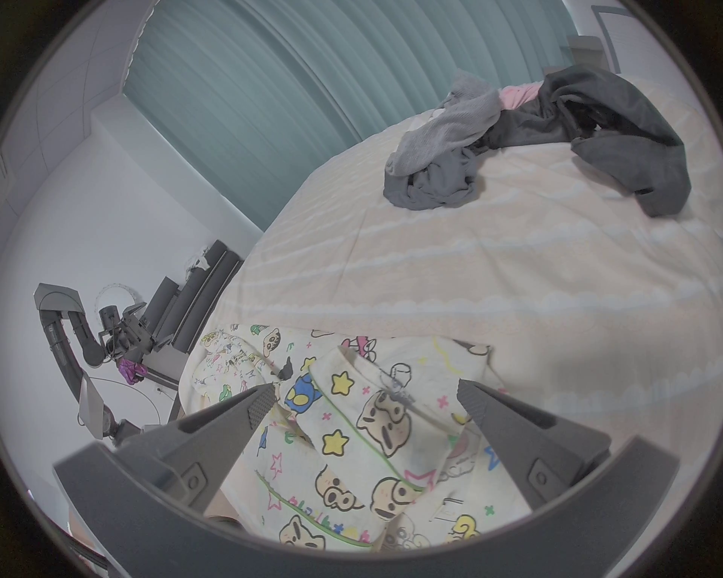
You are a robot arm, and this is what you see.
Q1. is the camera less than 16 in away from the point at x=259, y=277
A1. No.

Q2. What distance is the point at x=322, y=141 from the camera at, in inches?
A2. The depth is 49.3 in.

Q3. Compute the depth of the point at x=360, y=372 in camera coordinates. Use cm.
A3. Close to 15.9 cm.

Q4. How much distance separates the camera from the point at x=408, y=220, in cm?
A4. It's about 28.7 cm away.

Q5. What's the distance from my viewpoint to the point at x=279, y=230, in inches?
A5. About 28.3 in.

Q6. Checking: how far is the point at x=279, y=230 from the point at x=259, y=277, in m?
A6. They're about 0.270 m apart.

